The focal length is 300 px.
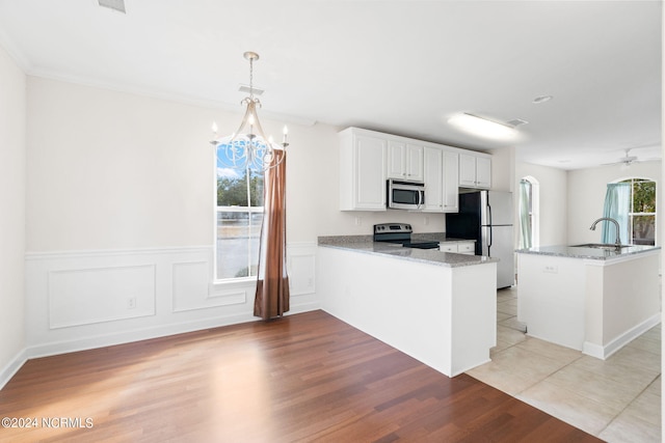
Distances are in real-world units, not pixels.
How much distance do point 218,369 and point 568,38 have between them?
3572 mm

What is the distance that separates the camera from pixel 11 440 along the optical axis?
1669 mm

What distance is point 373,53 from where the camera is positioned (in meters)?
2.35

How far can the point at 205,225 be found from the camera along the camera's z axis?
11.1 feet

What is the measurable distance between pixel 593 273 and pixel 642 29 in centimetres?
189

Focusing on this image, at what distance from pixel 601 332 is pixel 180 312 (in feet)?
13.3

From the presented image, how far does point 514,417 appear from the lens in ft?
6.07

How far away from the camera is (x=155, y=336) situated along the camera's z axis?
312cm

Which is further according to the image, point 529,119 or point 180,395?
point 529,119

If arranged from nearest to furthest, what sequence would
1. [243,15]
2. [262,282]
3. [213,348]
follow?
[243,15], [213,348], [262,282]

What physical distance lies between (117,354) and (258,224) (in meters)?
1.85

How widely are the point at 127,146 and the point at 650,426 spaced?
4508 mm

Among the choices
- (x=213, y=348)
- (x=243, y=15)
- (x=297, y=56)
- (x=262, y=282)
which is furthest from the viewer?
(x=262, y=282)

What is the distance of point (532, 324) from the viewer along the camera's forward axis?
10.4ft

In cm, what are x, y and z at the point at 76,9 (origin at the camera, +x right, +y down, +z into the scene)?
(-159, -132, 189)

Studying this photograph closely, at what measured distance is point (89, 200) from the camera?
2861 mm

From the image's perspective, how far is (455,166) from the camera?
5.02 metres

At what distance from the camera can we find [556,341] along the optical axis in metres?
2.96

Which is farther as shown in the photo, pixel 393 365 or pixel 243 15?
pixel 393 365

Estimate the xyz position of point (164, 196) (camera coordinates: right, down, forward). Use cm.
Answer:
(-176, -26, 319)

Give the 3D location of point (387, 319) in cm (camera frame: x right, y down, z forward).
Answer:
(53, 95, 295)

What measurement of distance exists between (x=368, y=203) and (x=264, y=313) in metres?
1.90
